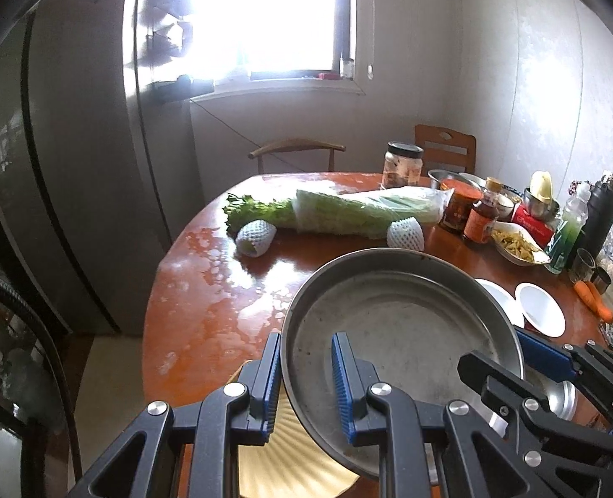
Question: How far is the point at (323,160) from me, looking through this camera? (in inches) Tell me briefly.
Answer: The estimated depth of the point at (323,160) from the camera is 52.8 inches.

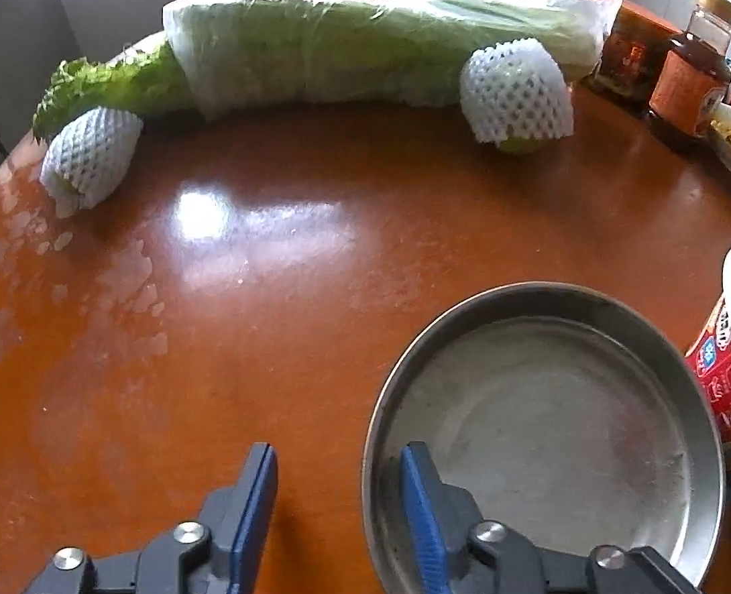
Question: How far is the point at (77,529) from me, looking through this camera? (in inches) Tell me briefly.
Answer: The estimated depth of the point at (77,529) from the camera is 4.2 inches.

